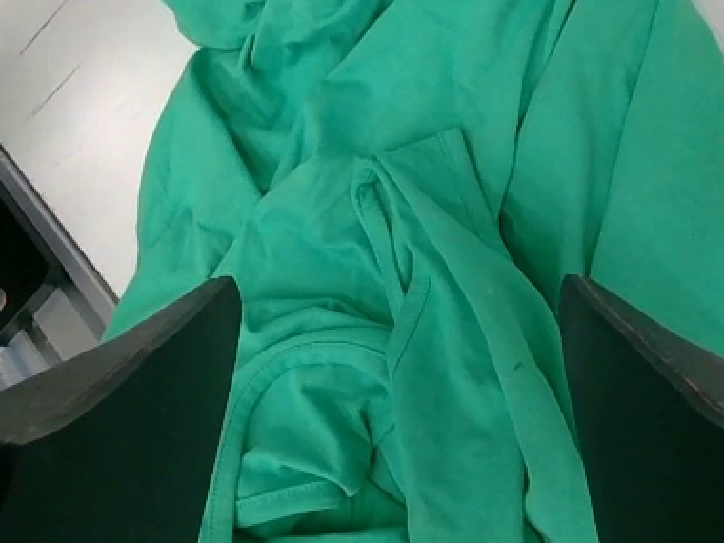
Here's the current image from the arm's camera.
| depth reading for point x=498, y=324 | 0.255 m |
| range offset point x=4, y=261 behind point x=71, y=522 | 0.317 m |
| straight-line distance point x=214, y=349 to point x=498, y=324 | 0.140 m |
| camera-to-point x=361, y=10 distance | 0.320 m |
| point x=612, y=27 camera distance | 0.280 m |
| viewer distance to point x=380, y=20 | 0.320 m |
